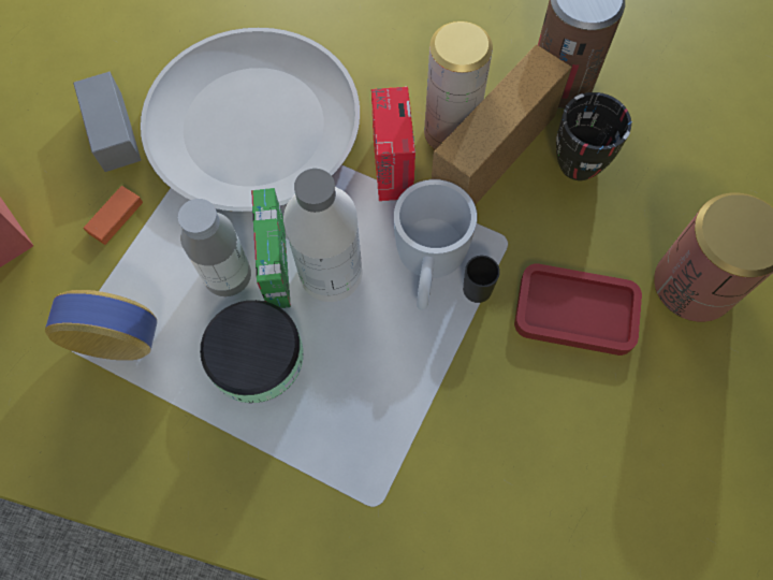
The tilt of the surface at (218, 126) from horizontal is 0°.
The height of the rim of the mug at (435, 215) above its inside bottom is 0.059 m.
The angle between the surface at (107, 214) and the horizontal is 0°.
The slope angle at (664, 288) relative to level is 90°.
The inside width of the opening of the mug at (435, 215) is 0.062 m.
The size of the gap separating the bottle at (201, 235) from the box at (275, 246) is 0.014 m.
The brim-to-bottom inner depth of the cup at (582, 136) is 0.071 m.
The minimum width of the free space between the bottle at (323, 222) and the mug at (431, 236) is 0.033 m.
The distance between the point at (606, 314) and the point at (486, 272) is 0.112 m.
